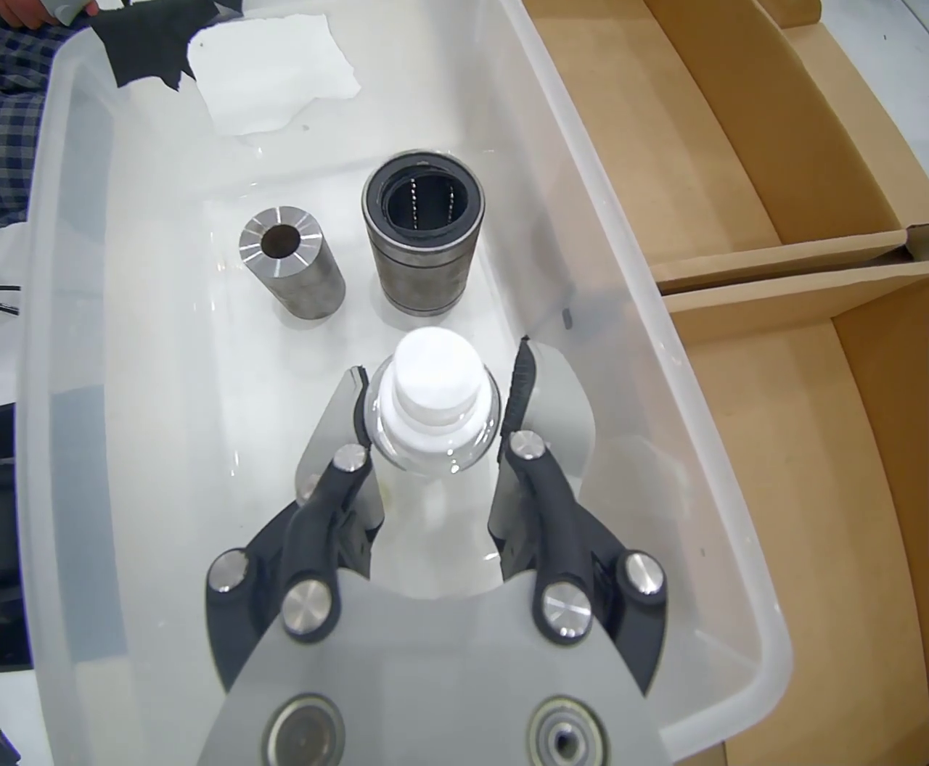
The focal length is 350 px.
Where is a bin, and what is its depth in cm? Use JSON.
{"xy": [180, 407], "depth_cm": 18.4}
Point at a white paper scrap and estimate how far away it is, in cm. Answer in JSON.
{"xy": [271, 72], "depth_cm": 16.1}
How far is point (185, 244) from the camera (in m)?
0.21
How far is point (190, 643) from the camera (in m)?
0.16
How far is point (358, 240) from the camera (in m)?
0.22
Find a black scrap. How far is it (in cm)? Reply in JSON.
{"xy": [154, 37], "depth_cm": 13.2}
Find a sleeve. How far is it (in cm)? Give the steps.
Position in the image: (294, 264)
Edges: (267, 289), (323, 237)
Span in the image = √((323 - 267)² + (289 - 237)²) = 76 px
Real span ≈ 3.6 cm
Distance = focal length · real span / span in the image = 350 · 3.6 / 76 = 16.6 cm
